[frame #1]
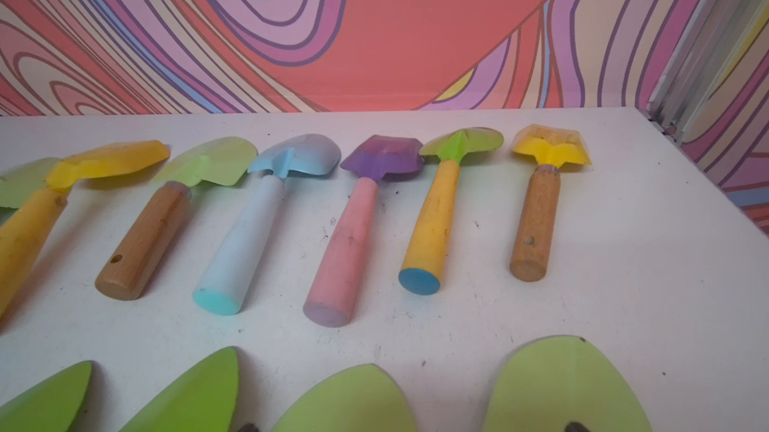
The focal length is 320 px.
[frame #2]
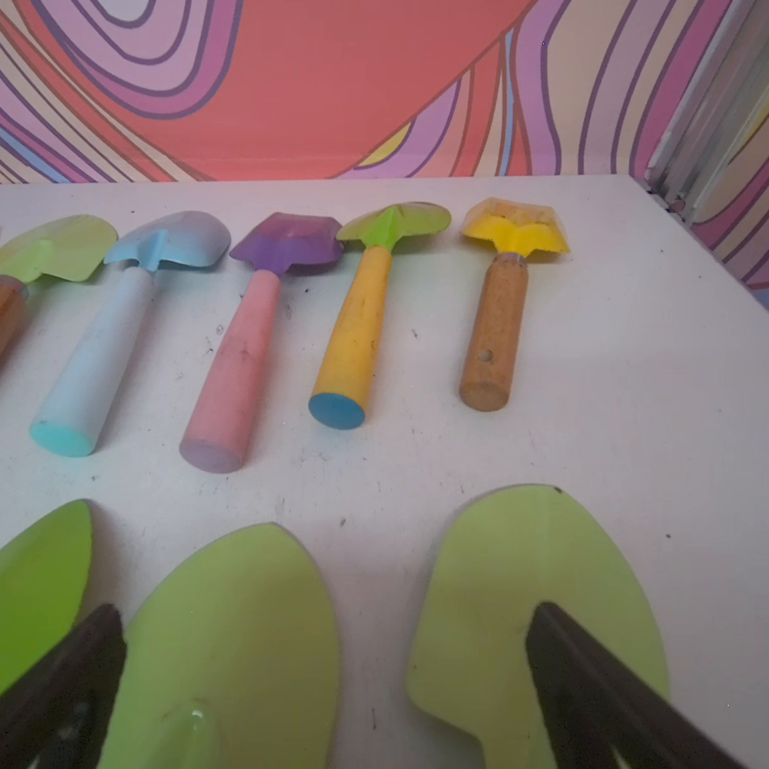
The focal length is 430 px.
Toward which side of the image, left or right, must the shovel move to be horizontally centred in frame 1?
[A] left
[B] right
[B]
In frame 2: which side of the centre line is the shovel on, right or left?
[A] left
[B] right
[A]
